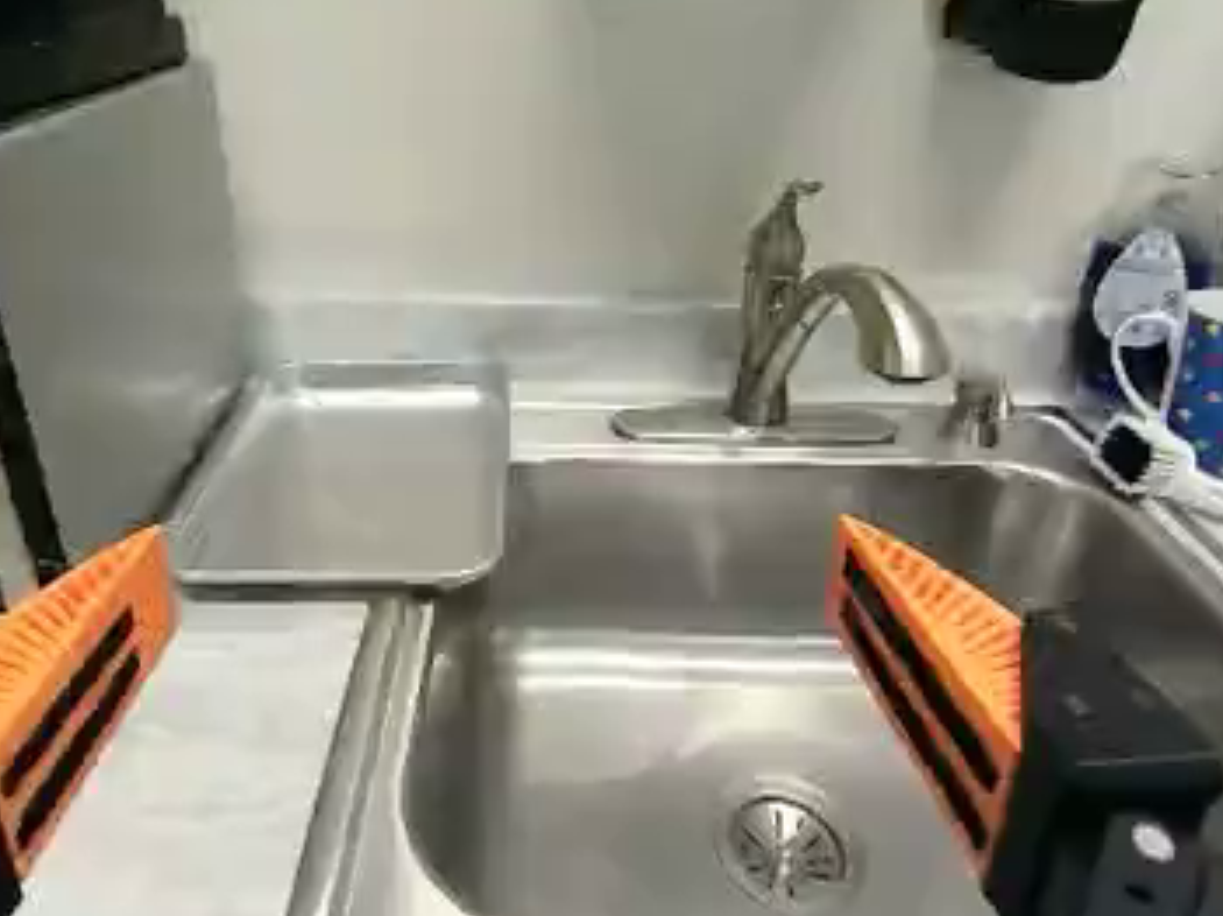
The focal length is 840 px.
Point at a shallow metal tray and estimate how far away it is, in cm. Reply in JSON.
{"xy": [358, 473], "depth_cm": 72.3}
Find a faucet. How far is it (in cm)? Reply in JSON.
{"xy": [784, 302], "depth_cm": 69.0}
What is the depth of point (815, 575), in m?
0.76
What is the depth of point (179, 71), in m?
0.66
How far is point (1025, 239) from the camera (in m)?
0.79
